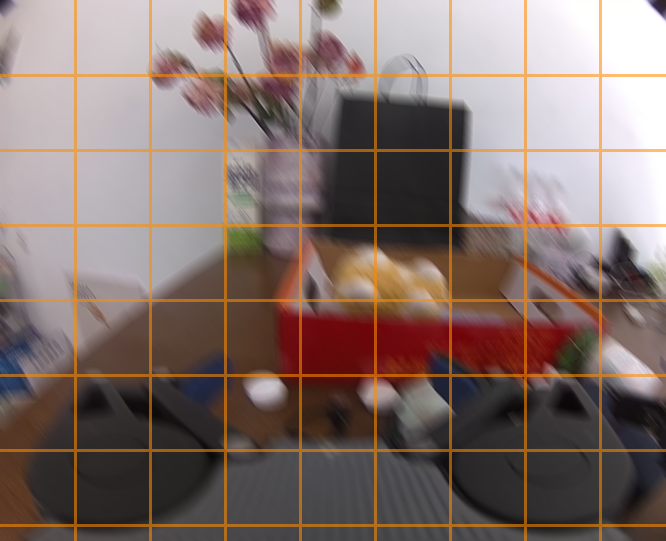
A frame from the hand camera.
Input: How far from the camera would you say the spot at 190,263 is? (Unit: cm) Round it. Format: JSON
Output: {"answer_cm": 77}
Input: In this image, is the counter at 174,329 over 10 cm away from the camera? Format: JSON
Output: {"answer": true}
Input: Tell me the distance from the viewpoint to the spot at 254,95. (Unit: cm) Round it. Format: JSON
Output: {"answer_cm": 51}
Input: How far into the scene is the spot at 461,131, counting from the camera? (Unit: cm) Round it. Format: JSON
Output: {"answer_cm": 49}
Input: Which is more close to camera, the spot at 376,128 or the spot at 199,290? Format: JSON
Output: {"answer": "spot at 199,290"}
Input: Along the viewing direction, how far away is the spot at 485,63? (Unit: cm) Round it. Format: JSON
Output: {"answer_cm": 52}
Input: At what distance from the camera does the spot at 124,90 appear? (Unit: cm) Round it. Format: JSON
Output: {"answer_cm": 62}
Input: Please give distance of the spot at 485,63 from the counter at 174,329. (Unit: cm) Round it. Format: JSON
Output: {"answer_cm": 80}
